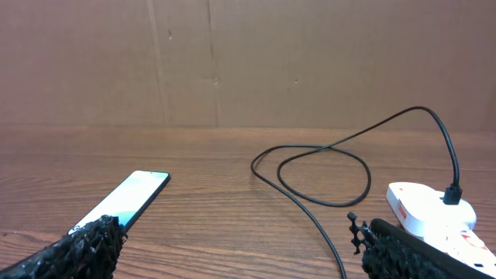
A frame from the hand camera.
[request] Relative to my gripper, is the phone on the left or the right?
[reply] left
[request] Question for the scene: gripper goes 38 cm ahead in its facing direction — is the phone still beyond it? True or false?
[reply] False.
